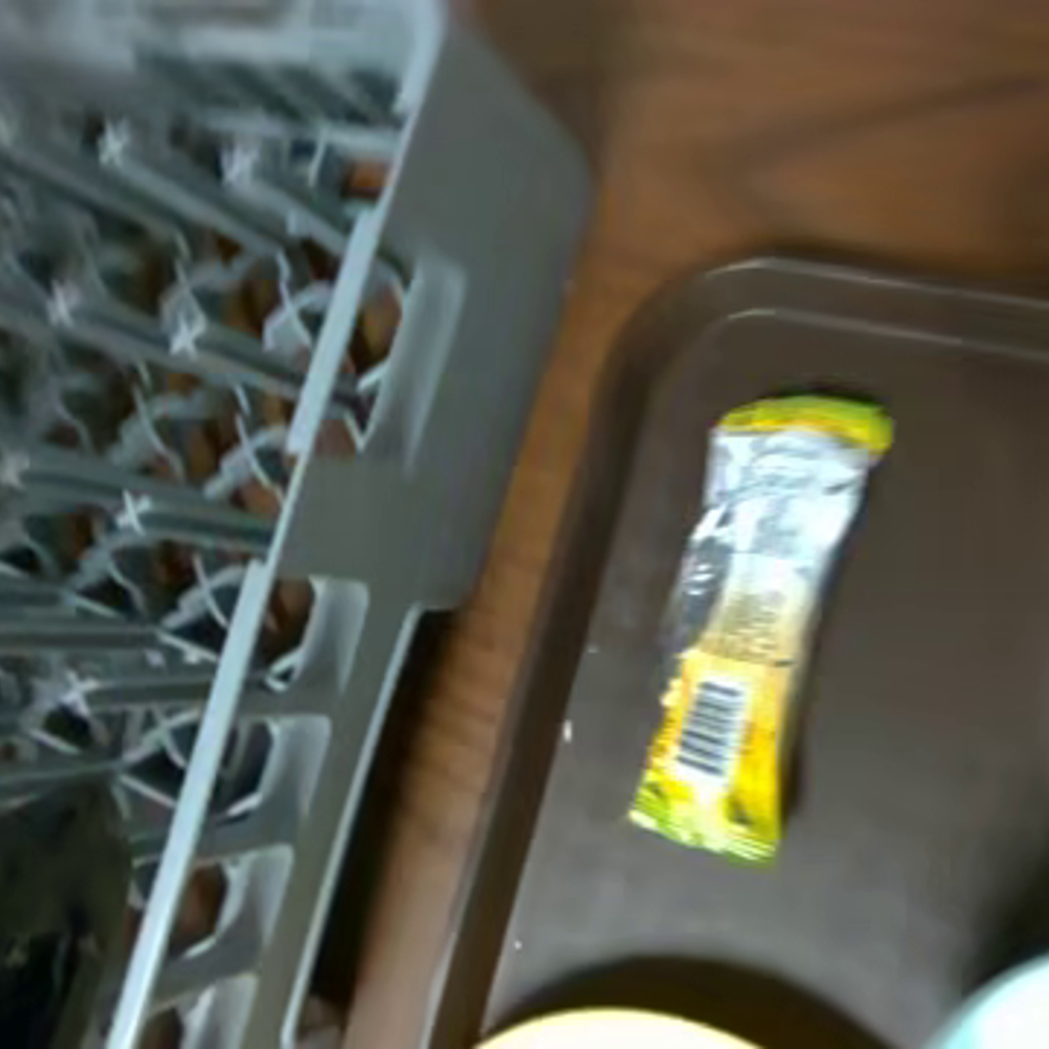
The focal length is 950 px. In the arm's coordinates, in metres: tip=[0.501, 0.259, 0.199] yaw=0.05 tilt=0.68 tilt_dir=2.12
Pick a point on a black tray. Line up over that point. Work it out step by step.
Black tray: at (831, 948)
Spot straight below the gripper: (830, 740)
Gap right in the picture ≈ -0.001 m
Gap up in the picture ≈ -0.059 m
Picture right, in the arm's axes = (cos(yaw), sin(yaw)) = (cos(0.05), sin(0.05)) = (0.999, 0.050)
Picture up, in the arm's axes = (-sin(yaw), cos(yaw)) = (-0.050, 0.999)
Move = gap right × picture right + gap up × picture up = -0.001 × (0.999, 0.050) + (-0.059) × (-0.050, 0.999) = (0.002, -0.059) m
New position = tip + move = (0.501, 0.259) + (0.002, -0.059) = (0.503, 0.200) m
Length of the move = √(0.002² + (-0.059)²) = 0.059 m
Lined up before the move (within 0.02 m)? 0.059 ≥ 0.02, so no
